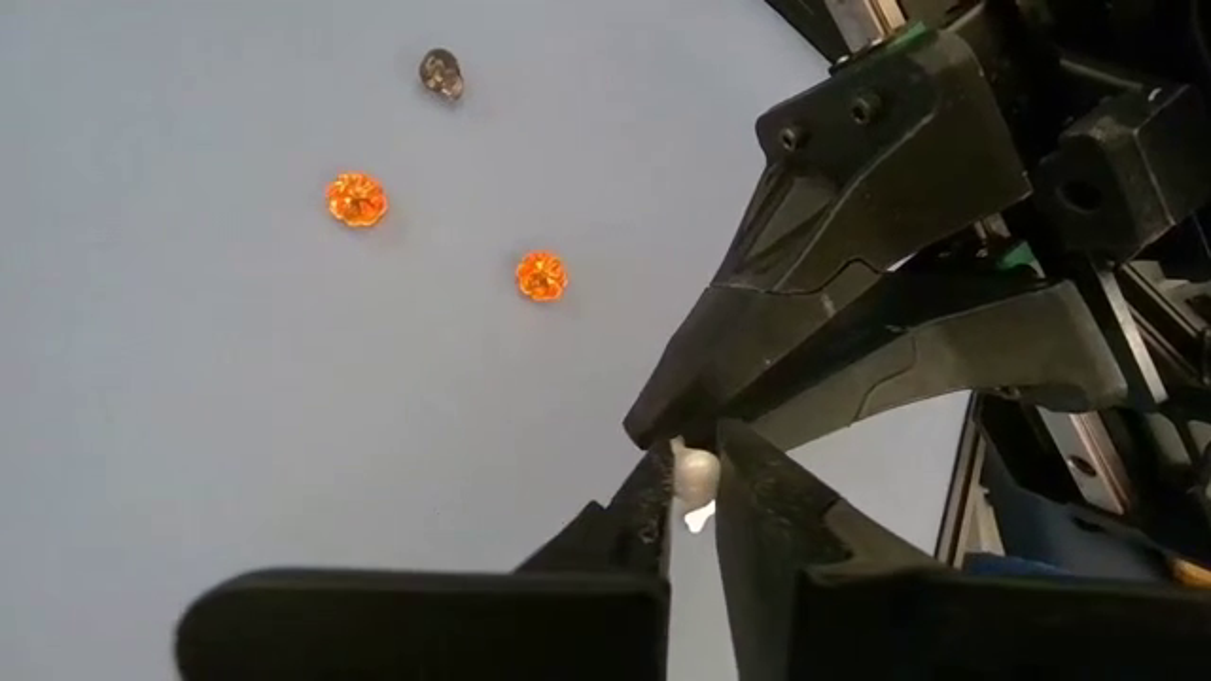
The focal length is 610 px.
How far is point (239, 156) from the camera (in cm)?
25.1
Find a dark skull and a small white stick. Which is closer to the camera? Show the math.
Dark skull: at (441, 74), depth ~ 29.6 cm
Small white stick: at (695, 471), depth ~ 9.8 cm
Comparison: 9.8 < 29.6
Answer: small white stick
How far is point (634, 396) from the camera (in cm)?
29.7
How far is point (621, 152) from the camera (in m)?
0.343
